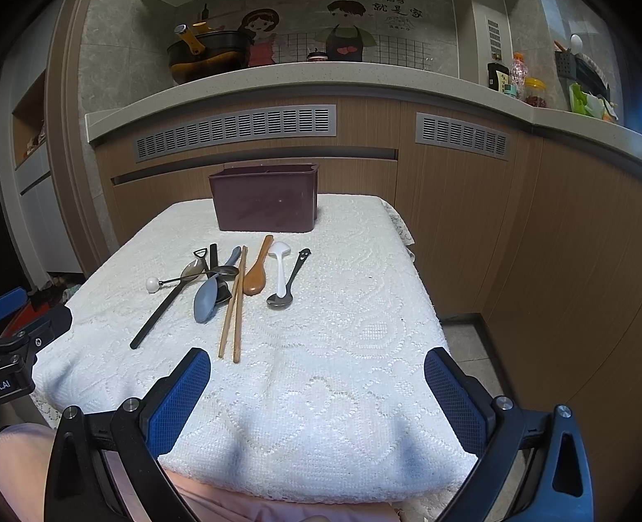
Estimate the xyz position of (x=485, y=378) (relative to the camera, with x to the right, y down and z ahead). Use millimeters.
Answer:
(576, 398, 676)

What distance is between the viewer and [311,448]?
0.142 m

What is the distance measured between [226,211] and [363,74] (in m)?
0.420

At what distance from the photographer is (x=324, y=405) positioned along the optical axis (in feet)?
0.570

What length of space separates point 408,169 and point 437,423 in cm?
57.1

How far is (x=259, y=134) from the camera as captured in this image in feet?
1.818

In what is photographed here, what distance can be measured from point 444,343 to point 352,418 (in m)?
0.124

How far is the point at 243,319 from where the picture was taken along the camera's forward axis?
0.255m

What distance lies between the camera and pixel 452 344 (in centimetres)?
82.3

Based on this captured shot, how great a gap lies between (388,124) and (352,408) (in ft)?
1.909

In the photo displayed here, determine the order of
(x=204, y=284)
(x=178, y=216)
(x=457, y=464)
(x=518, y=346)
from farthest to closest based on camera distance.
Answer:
(x=518, y=346)
(x=178, y=216)
(x=204, y=284)
(x=457, y=464)

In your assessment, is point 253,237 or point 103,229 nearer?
point 253,237

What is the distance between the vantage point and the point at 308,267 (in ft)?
1.115

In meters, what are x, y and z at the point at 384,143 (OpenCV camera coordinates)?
(0.152, -0.284, 0.553)

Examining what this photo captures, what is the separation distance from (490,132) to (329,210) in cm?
49.5

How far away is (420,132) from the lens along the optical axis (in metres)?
0.528

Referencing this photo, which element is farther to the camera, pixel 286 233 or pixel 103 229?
pixel 103 229

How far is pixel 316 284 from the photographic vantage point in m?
0.307

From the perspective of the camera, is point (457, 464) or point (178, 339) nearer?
point (457, 464)

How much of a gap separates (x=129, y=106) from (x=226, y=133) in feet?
1.099

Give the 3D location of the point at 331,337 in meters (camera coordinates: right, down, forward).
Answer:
(0.010, 0.073, 0.235)

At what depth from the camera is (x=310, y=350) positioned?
22.2 cm

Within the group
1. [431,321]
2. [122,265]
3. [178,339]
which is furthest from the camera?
[122,265]
